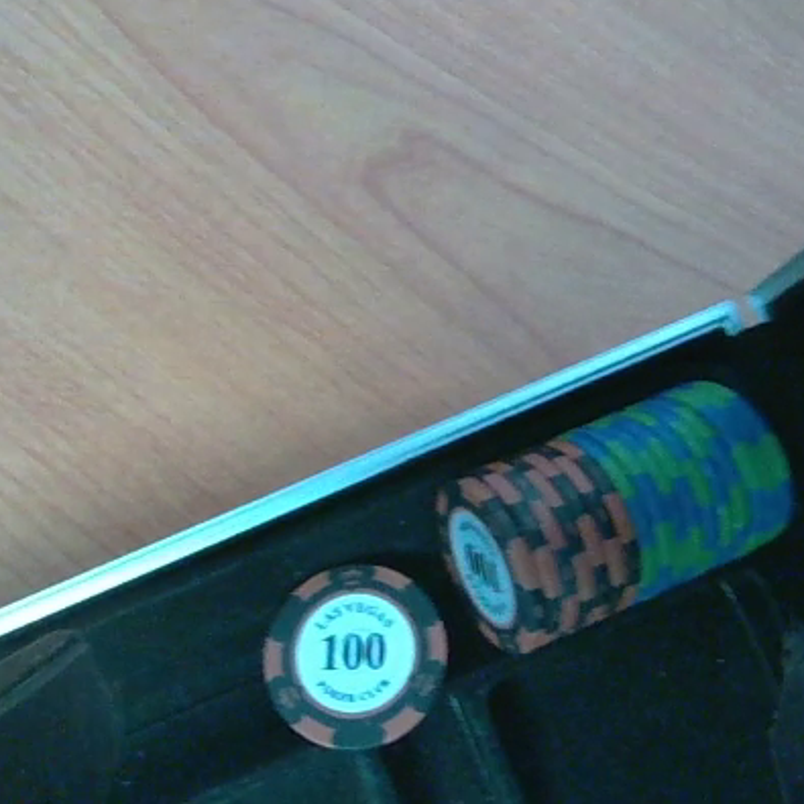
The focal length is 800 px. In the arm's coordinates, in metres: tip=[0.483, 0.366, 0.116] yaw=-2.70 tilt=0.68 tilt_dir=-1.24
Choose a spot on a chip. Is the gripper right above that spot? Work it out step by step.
Chip: pixel (357, 646)
Where the gripper would land: (411, 629)
Gap right in the picture ≈ -0.012 m
Gap up in the picture ≈ -0.003 m
Picture right, in the arm's axes = (cos(yaw), sin(yaw)) = (cos(-2.70), sin(-2.70)) = (-0.904, -0.427)
Picture up, in the arm's axes = (-sin(yaw), cos(yaw)) = (0.427, -0.904)
Move = gap right · picture right + gap up · picture up = -0.012 · (-0.904, -0.427) + (-0.003) · (0.427, -0.904) = (0.010, 0.008) m
Target = tip + move = (0.483, 0.366) + (0.010, 0.008) = (0.493, 0.374) m
Distance to move = √(0.010² + 0.008²) = 0.013 m
Lined up (within 0.02 m)? 0.013 < 0.02, so yes
